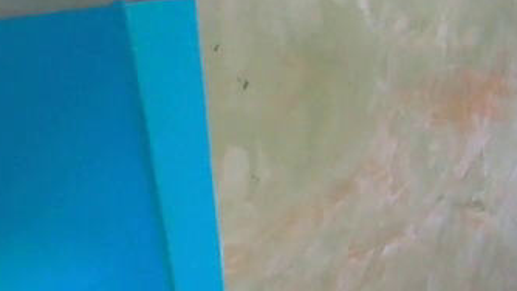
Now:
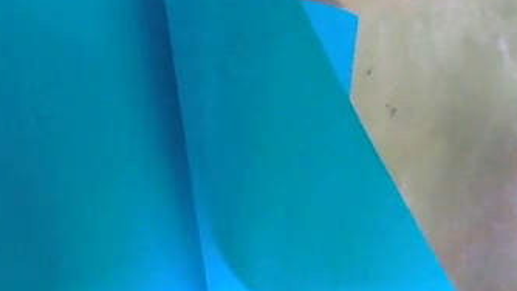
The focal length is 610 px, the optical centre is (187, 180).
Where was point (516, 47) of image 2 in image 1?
[376, 3]
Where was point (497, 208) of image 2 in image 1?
[361, 164]
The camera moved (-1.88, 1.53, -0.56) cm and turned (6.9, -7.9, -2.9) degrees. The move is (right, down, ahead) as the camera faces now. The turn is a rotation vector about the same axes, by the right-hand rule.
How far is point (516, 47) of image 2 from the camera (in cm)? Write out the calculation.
Match in image 1: (376, 3)
Lens distortion: small
With the camera's turn undone = (376, 3) rotated by (-6.9, 7.9, 2.9) degrees = (474, 85)
Parallax in x = 474 - 516 = -42 px
Pixels from centre = 474 - 187 = 287 px
Depth = (focal length * move right - pixels from centre * move ahead) / parallax = (610 * (-1.88) - 287 * (-0.56)) / (-42) = (-1146.8 - (-160.72)) / (-42) = -986.08 / (-42) = 23.5 cm
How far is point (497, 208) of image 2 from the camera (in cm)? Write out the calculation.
Match in image 1: (361, 164)
Lens distortion: small
With the camera's turn undone = (361, 164) rotated by (-6.9, 7.9, 2.9) degrees = (456, 250)
Parallax in y = 250 - 208 = 42 px
Pixels from centre = 250 - 180 = 70 px
Depth = (focal length * move down - pixels from centre * move ahead) / parallax = (610 * 1.53 - 70 * (-0.56)) / 42 = (933.3 - (-39.2)) / 42 = 972.5 / 42 = 23.2 cm
